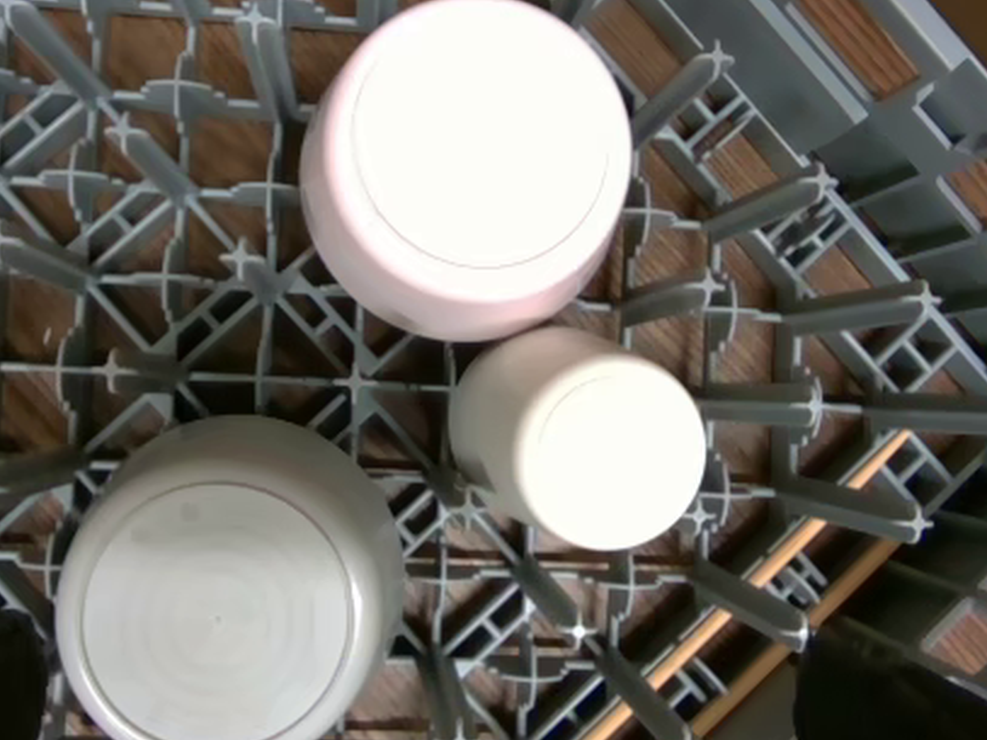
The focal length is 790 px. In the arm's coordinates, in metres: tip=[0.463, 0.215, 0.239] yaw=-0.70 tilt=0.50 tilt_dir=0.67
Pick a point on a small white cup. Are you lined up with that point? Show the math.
Small white cup: at (575, 423)
Where the gripper would land: (365, 494)
Offset right in the picture ≈ 0.057 m
Offset up in the picture ≈ 0.025 m
Picture right, in the arm's axes = (cos(yaw), sin(yaw)) = (cos(-0.70), sin(-0.70)) = (0.765, -0.644)
Picture up, in the arm's axes = (-sin(yaw), cos(yaw)) = (0.644, 0.765)
Move = offset right * picture right + offset up * picture up = 0.057 * (0.765, -0.644) + 0.025 * (0.644, 0.765) = (0.060, -0.018) m
Goal = tip + move = (0.463, 0.215) + (0.060, -0.018) = (0.523, 0.197) m
Length of the move = sqrt(0.060^2 + (-0.018)^2) = 0.063 m
Lined up (within 0.02 m)? 0.063 >= 0.02, so no
